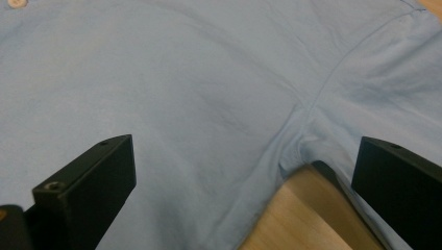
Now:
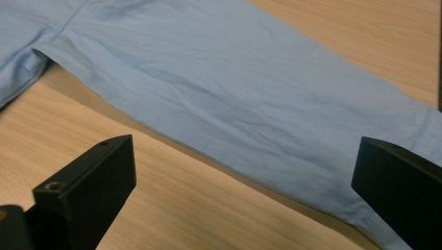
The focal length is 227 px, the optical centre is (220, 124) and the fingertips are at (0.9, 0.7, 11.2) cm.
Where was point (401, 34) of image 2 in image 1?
out of view
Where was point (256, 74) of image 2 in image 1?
out of view
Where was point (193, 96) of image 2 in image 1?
out of view
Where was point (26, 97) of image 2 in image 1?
[273, 208]
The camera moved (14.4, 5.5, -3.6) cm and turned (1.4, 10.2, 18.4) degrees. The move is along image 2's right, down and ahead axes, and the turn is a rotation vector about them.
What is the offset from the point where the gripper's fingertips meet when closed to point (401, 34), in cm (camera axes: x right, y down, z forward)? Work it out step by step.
Match in image 1: out of view, so can't triangulate
Depth ≈ 20.2 cm
Right of the camera ≈ 16.3 cm
Down from the camera ≈ -8.1 cm
Offset = (right, down, depth) - fingertips = (16.3, -8.1, 20.2) - (0.9, 0.7, 11.2) = (15.4, -8.8, 9.0) cm
Between the fingers? no
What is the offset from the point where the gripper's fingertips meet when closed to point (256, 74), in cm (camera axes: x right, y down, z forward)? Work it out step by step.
Match in image 1: out of view, so can't triangulate
Depth ≈ 16.8 cm
Right of the camera = (x - centre x) * depth / focal length = (256 - 220) * 16.8 / 227 = 2.7 cm
Down from the camera = (y - centre y) * depth / focal length = (74 - 124) * 16.8 / 227 = -3.7 cm
Offset = (right, down, depth) - fingertips = (2.7, -3.7, 16.8) - (0.9, 0.7, 11.2) = (1.8, -4.4, 5.6) cm
Between the fingers? no
